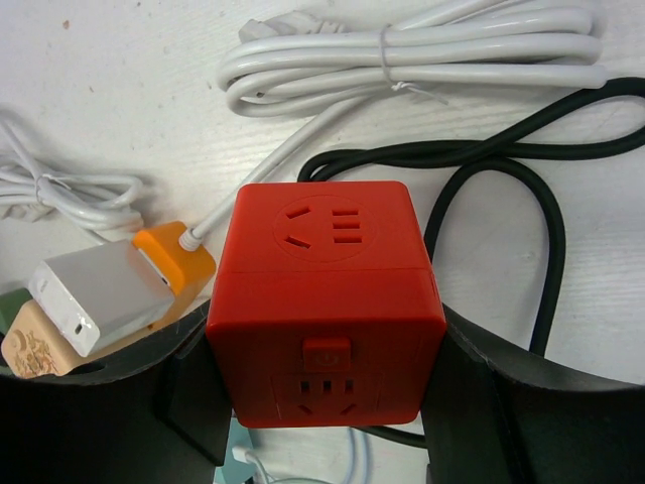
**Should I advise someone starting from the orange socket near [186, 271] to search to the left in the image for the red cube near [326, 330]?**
No.

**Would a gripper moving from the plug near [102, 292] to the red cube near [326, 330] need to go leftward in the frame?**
No.

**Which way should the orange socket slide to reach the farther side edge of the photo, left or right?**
Right.

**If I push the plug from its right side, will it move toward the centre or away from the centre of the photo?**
Away from the centre.

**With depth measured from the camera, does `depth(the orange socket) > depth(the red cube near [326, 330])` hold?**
Yes.

